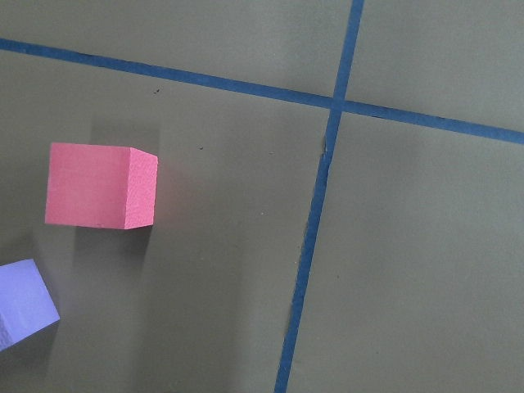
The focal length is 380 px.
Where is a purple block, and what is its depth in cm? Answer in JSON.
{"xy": [24, 299], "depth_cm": 31.1}
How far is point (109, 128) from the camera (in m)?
0.338
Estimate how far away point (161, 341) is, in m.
0.333
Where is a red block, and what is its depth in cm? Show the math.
Location: (99, 184)
Edge pixels: (47, 183), (155, 190)
Size in pixels = √((155 − 47)² + (190 − 183)²) = 108 px
Physical size ≈ 8.2 cm
Distance = focal length × physical size / size in pixels = 380 × 8.2 / 108 = 28.9 cm
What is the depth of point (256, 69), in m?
0.332
